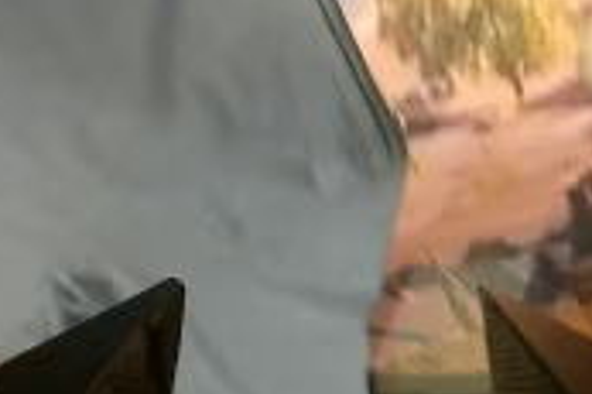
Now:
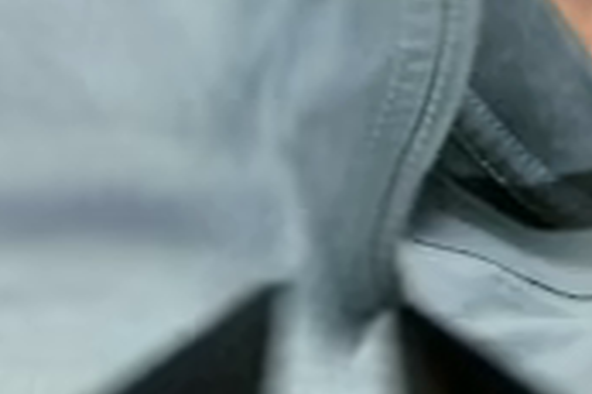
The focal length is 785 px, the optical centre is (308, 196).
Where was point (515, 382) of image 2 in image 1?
on the gripper
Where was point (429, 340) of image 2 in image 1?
on the gripper
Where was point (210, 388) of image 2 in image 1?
on the gripper
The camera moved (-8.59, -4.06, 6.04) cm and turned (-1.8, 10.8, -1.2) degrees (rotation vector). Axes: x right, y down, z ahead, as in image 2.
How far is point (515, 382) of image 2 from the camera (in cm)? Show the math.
In image 1: it moves with the camera, so can't triangulate
Depth ≈ 11.7 cm
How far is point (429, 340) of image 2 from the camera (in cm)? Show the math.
In image 1: it moves with the camera, so can't triangulate
Depth ≈ 13.2 cm
